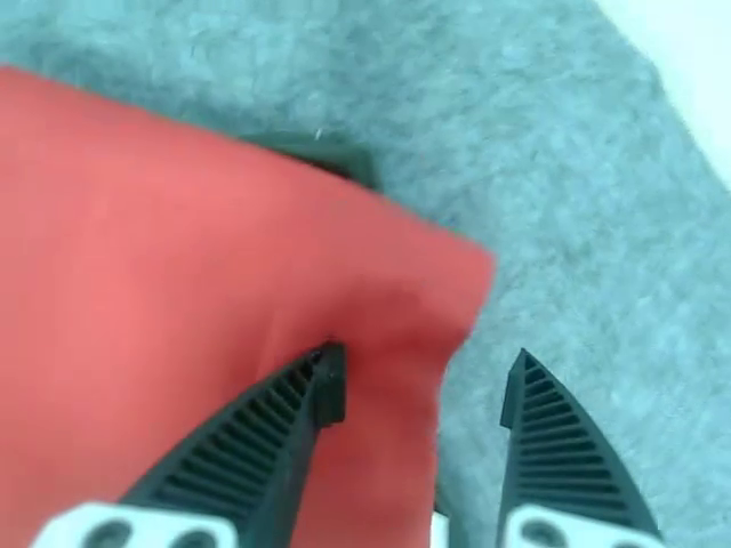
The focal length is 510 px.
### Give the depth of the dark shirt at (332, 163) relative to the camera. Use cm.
Approximately 16.6 centimeters.

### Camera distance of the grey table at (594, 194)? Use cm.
Close to 18.8 centimeters.

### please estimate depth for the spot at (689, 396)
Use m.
It's 0.183 meters away.

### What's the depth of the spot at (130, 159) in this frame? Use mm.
Roughly 133 millimeters.

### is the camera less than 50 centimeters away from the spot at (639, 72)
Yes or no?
Yes.

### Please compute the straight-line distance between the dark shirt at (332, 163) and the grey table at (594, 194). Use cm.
Around 9.6 centimeters.

